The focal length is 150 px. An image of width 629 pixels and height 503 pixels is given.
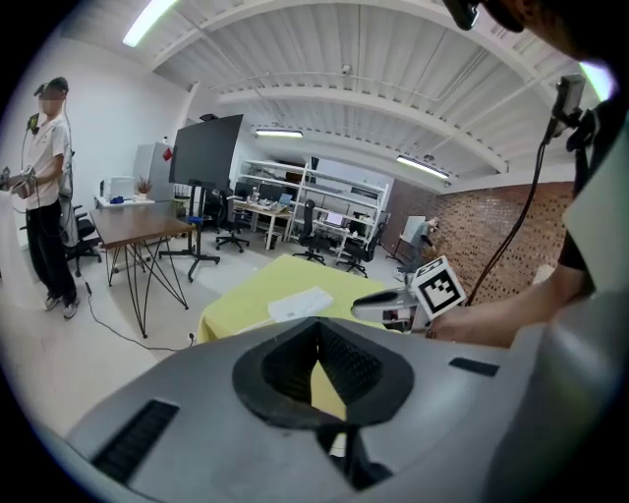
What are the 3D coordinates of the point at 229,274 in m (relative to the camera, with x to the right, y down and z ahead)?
(-1.059, 0.329, 1.679)

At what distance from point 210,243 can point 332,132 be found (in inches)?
140.16

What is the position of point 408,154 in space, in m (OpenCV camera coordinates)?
(2.233, -2.240, 2.861)

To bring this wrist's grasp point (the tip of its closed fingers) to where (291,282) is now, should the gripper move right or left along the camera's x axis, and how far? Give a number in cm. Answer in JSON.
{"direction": "left", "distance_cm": 10.2}

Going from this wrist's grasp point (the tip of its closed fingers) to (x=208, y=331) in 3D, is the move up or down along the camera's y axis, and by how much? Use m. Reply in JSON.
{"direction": "down", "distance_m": 0.169}

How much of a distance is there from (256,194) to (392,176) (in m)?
3.537

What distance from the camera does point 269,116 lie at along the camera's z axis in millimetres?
2688

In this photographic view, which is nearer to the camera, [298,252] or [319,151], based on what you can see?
[298,252]

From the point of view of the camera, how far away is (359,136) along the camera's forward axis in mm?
2848

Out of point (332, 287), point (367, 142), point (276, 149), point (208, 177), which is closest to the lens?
point (332, 287)

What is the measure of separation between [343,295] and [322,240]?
2.068m

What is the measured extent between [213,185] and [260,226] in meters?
2.915

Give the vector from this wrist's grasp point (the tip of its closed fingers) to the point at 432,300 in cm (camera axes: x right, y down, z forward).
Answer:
(16.5, 2.3, 6.7)

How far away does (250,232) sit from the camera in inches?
139.56

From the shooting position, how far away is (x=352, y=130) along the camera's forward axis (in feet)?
8.781

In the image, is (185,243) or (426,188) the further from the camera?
(426,188)

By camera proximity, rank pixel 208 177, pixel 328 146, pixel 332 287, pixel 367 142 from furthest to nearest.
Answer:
pixel 328 146 → pixel 367 142 → pixel 208 177 → pixel 332 287

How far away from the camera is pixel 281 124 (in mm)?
3048

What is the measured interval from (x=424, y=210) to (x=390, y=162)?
1.979 m

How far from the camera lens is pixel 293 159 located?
4686mm

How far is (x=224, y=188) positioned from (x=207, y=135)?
64.5 centimetres

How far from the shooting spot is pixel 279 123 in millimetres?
3013

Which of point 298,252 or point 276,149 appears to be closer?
point 298,252

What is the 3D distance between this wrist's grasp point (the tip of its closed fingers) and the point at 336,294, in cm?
50.6

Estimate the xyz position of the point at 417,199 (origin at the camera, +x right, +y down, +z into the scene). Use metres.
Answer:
(3.642, -1.723, 4.549)

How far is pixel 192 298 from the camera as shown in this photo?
3.678ft

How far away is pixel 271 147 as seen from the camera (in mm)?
3769
